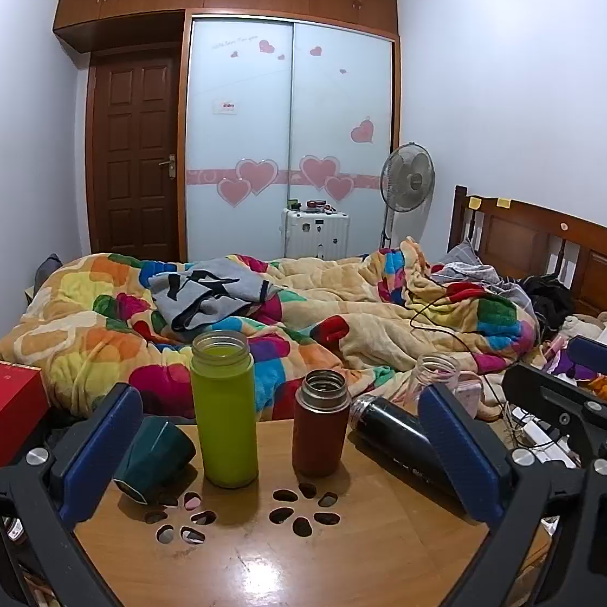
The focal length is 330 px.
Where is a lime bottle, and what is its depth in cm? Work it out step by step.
Location: (224, 409)
Edges: (194, 412), (255, 408)
Size in the image = sqrt((255 - 194)^2 + (412 - 408)^2) = 61 px
Physical size ≈ 6.0 cm
Distance = focal length * physical size / size in the image = 330 * 6.0 / 61 = 32.5 cm
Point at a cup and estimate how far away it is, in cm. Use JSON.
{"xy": [156, 456], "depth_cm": 30.4}
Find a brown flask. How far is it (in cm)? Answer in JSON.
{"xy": [320, 423], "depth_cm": 32.8}
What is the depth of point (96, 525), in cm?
25.5
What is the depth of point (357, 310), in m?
0.94
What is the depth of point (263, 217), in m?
2.30
